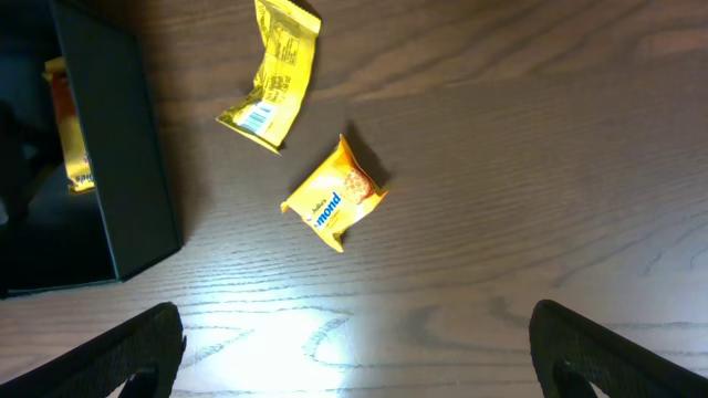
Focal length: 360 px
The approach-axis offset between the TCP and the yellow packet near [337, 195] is 178mm.
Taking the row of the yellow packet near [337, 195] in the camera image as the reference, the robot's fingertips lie below it.
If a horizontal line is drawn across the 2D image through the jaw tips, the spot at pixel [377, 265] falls above it.
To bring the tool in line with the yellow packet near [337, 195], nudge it left.
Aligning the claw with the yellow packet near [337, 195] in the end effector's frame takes 11mm to the left and 41mm down.
